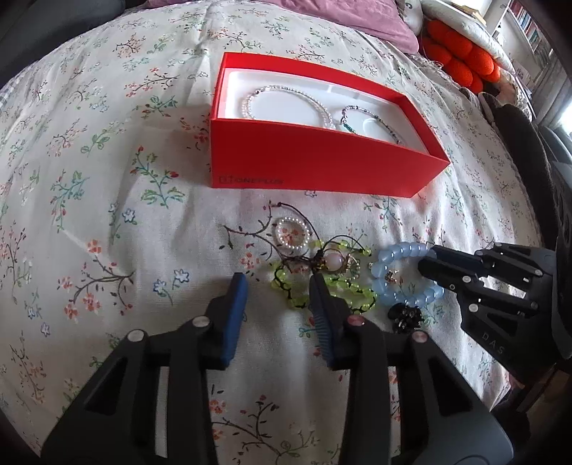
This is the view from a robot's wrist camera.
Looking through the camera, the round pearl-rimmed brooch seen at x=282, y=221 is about 13.7 centimeters away.
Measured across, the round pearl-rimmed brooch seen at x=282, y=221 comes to 2.2 centimeters.
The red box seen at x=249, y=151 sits 11.3 centimeters from the camera.
